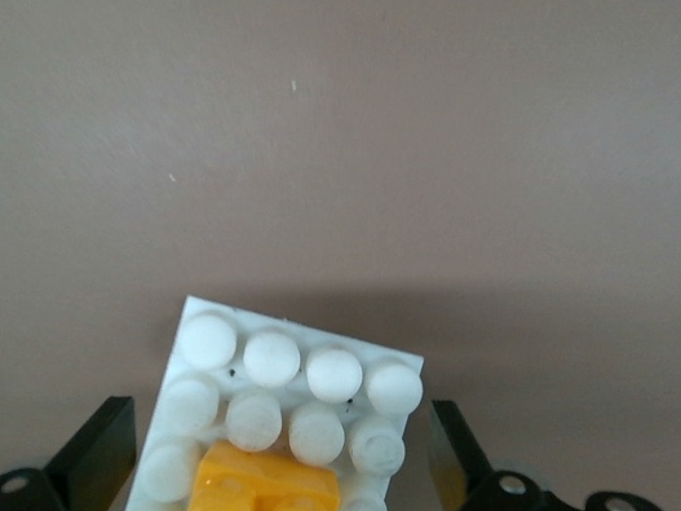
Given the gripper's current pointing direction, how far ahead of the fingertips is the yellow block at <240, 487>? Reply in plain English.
The approach depth from the fingertips to the yellow block at <240, 487> is about 4.5 centimeters.
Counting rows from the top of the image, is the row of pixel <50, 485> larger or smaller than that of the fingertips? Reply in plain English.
The row number is larger for pixel <50, 485>.
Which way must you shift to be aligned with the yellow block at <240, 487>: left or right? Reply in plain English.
The yellow block at <240, 487> lies to the gripper's left.
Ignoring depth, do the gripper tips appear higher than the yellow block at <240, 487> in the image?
Yes.
